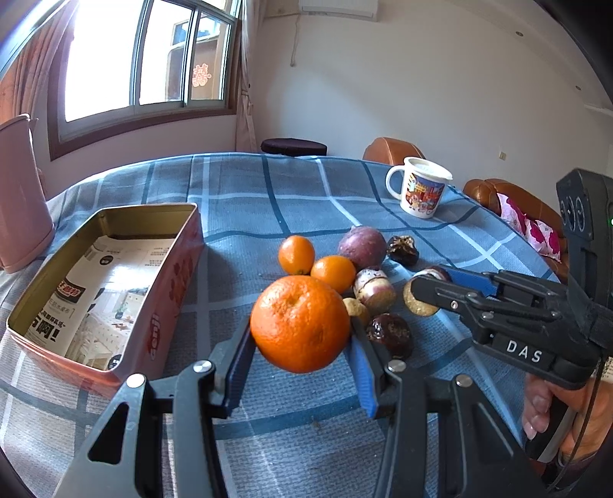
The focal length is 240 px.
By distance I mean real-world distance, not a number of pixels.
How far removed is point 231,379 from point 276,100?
2661 mm

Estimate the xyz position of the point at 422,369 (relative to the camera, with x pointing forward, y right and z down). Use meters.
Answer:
(0.150, 0.095, 0.083)

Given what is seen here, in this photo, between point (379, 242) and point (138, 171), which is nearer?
point (379, 242)

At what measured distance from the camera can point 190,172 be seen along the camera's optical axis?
344 millimetres

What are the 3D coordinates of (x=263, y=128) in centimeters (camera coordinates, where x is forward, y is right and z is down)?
(225.1, -39.8, -147.1)

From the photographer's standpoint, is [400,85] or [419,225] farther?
[400,85]

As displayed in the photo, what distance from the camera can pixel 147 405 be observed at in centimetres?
5.4

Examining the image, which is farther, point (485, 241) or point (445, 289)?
point (485, 241)

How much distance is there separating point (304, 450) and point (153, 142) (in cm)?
161.8

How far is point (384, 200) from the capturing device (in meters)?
0.43

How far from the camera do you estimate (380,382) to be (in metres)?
0.07

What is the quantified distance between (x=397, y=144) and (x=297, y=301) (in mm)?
1511

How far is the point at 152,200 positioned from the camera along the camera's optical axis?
0.975 feet

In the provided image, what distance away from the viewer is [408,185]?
15.14 inches

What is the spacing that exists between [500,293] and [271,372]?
17.9 centimetres

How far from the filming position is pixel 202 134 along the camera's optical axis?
1.58 m

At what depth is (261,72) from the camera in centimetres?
187.5

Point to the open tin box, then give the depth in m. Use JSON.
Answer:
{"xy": [169, 307], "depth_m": 0.151}
